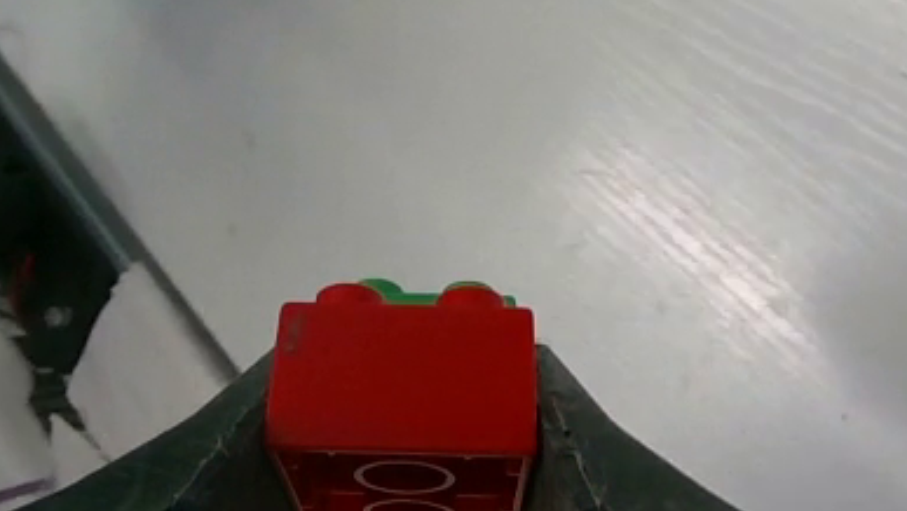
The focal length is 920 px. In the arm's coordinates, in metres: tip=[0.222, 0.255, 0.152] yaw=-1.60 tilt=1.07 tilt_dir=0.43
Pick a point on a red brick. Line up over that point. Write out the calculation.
Red brick: pixel (401, 418)
Going straight down, the gripper lands at: (754, 325)
Offset right in the image ≈ 0.026 m (as if seen from straight overhead; perspective puts the point's pixel left of the landing spot)
Offset up in the image ≈ -0.003 m
Image right, in the arm's axes = (cos(yaw), sin(yaw)) = (cos(-1.60), sin(-1.60)) = (-0.029, -1.000)
Image up, in the arm's axes = (-sin(yaw), cos(yaw)) = (1.000, -0.029)
Move = offset right · image right + offset up · image up = 0.026 · (-0.029, -1.000) + (-0.003) · (1.000, -0.029) = (-0.004, -0.026) m
New position = tip + move = (0.222, 0.255) + (-0.004, -0.026) = (0.218, 0.229) m
Length of the move = √((-0.004)² + (-0.026)²) = 0.026 m
Lined up before the move (within 0.02 m)? 0.026 ≥ 0.02, so no
